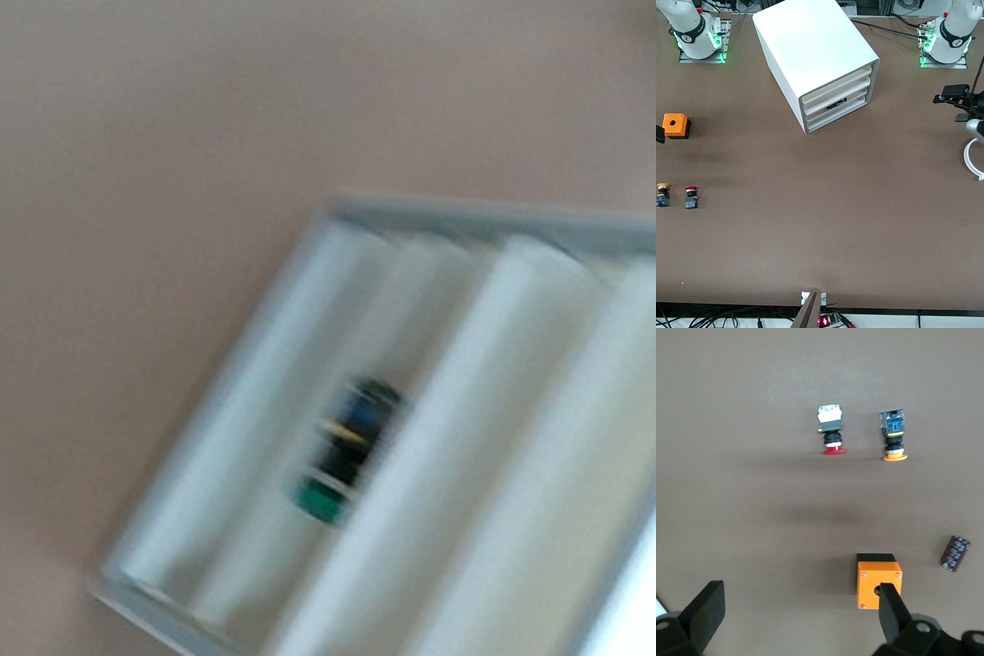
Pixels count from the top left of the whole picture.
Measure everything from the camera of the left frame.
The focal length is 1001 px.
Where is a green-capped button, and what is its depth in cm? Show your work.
Location: (335, 457)
Edges: (311, 513), (383, 385)
Size in pixels = sqrt((383 - 311)^2 + (513 - 385)^2) = 147 px
Real size ≈ 7.9 cm
Depth = focal length * real size / size in pixels = 1001 * 7.9 / 147 = 53.8 cm
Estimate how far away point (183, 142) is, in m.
0.545
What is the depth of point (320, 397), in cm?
55.2
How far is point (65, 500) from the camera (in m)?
0.568
